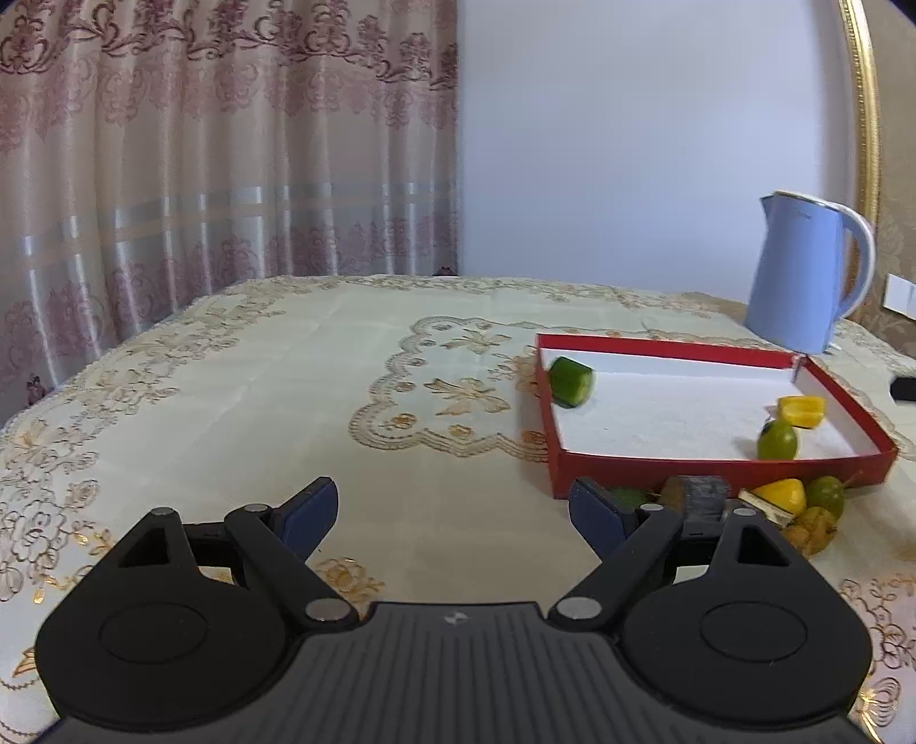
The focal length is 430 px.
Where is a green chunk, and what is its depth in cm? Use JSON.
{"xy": [571, 378], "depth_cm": 32.4}
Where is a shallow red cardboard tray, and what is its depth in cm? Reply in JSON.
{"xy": [650, 474], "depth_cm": 22.3}
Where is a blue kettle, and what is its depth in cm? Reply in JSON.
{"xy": [796, 303], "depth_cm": 46.8}
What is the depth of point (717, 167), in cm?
92.5
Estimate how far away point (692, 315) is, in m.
0.591
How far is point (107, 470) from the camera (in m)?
0.235
